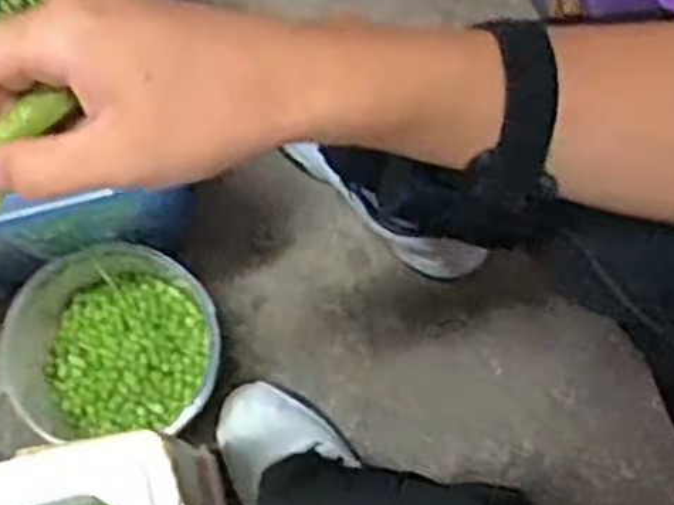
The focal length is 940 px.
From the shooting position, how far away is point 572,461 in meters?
0.914

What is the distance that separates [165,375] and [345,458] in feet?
0.578

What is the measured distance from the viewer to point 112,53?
0.312m

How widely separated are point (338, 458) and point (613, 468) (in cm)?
27.7

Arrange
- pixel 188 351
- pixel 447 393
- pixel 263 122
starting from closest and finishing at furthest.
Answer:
pixel 263 122
pixel 188 351
pixel 447 393

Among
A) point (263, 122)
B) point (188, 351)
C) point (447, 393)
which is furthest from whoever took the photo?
point (447, 393)

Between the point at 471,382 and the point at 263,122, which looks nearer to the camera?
the point at 263,122

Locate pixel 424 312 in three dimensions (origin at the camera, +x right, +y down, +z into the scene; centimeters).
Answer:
(8.9, 6.1, 96.2)

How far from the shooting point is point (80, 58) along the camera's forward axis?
1.021 feet

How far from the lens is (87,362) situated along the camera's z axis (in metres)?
0.848

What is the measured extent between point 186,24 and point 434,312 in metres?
0.669

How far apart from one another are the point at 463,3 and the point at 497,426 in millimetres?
471

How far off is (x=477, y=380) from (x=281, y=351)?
0.197 meters

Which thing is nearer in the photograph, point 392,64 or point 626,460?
point 392,64

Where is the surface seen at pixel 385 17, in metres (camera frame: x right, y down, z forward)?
(0.055, -0.266, 1.064)

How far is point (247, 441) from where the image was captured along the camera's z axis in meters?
0.816

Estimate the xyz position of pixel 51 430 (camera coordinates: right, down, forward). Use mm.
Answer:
(-237, 148, 784)

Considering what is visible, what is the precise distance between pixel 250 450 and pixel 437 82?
1.761 feet

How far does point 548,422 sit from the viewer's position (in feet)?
3.051

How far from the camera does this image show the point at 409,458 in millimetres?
901

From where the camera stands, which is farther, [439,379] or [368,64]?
[439,379]

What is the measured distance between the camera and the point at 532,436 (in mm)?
923

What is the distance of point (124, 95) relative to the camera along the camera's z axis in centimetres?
31.6
